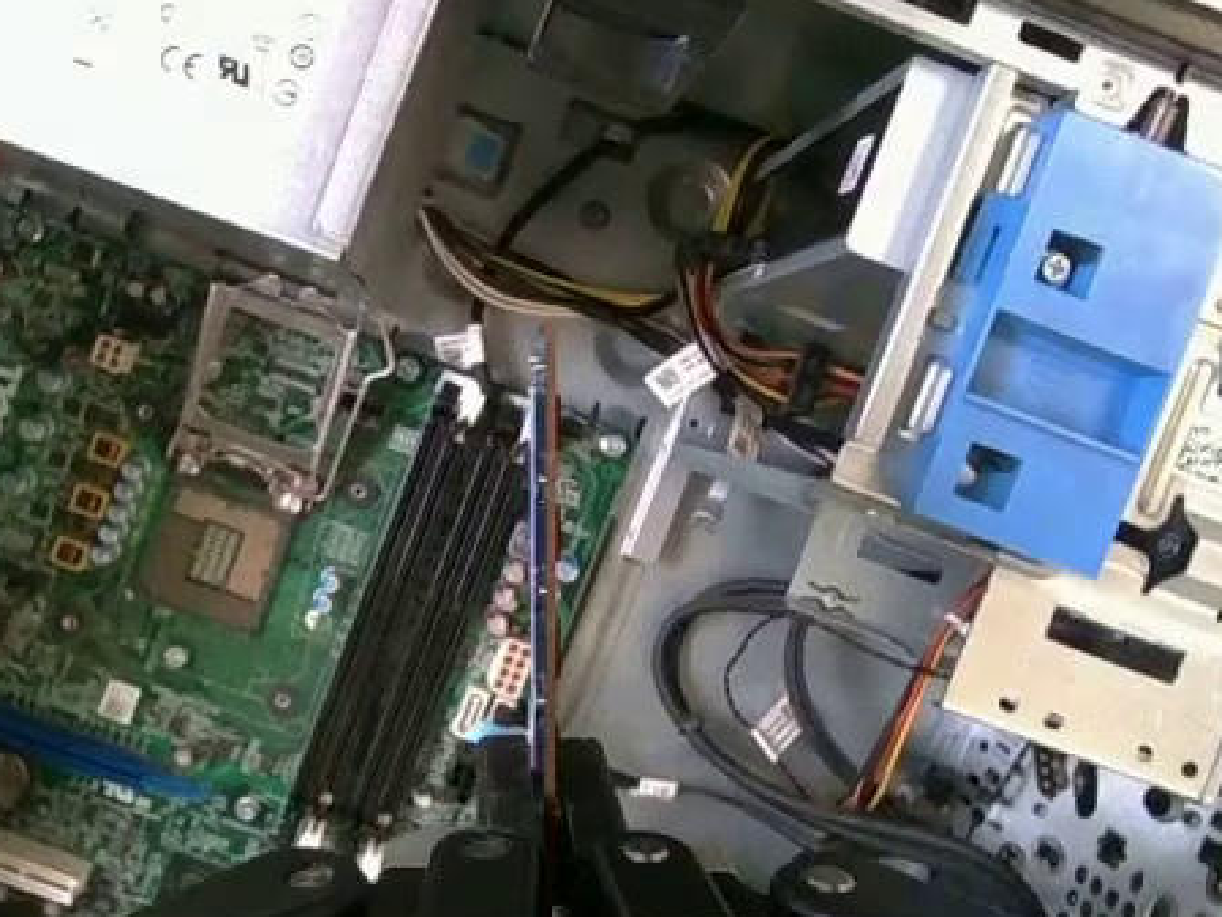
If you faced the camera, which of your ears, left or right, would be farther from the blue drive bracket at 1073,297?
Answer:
right
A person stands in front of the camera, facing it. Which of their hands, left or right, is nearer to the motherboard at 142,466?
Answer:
right
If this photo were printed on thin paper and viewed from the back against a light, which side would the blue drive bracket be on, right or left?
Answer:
left
